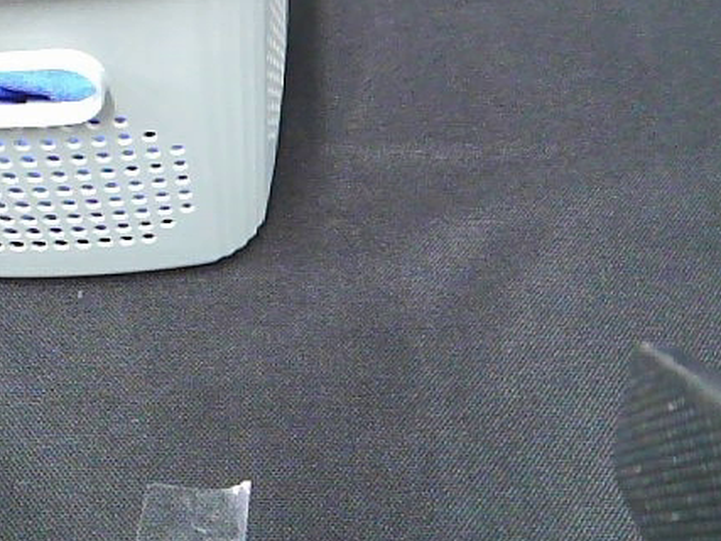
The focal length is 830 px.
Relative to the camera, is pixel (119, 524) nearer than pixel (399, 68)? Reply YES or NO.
YES
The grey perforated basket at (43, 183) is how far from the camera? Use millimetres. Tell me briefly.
Depth: 344 millimetres.
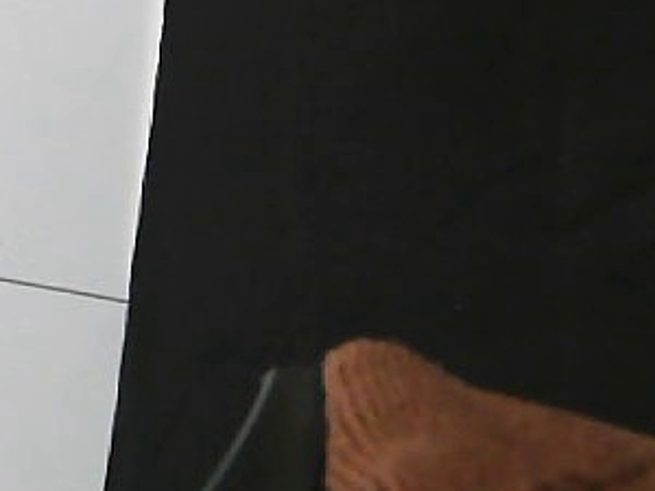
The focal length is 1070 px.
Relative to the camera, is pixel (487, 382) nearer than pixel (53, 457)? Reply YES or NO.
YES
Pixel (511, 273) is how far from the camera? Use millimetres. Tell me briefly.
Depth: 741 millimetres.
